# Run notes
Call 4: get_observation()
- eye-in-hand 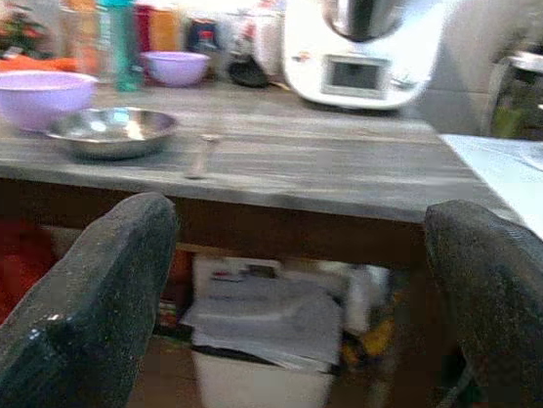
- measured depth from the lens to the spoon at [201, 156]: 47.3 cm
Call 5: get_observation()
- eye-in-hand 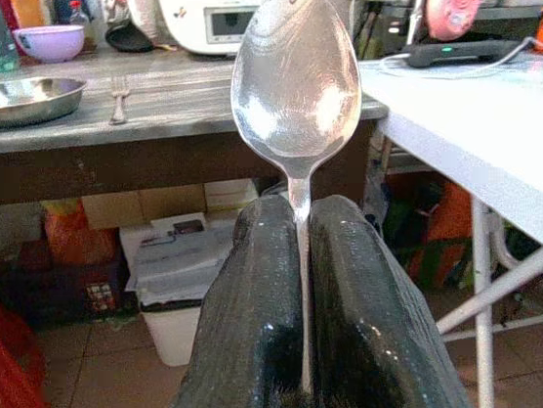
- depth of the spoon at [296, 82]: 12.2 cm
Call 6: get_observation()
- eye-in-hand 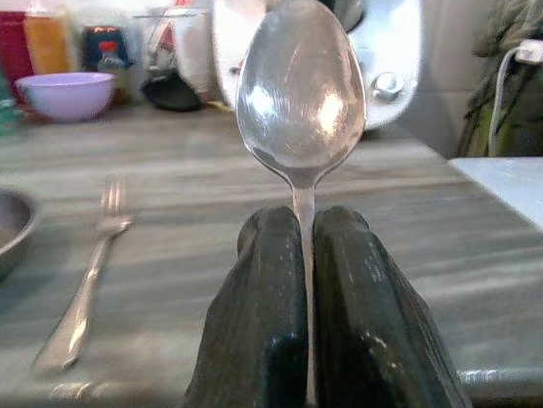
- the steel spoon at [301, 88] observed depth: 12.2 cm
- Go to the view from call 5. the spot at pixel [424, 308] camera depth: 6.4 cm
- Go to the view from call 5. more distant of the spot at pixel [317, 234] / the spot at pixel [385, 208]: the spot at pixel [385, 208]
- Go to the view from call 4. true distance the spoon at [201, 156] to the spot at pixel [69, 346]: 42.7 cm
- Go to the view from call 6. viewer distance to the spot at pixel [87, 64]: 70.3 cm
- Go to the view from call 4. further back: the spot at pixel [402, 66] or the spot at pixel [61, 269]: the spot at pixel [402, 66]
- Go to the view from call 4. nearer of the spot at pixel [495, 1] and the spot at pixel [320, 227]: the spot at pixel [320, 227]
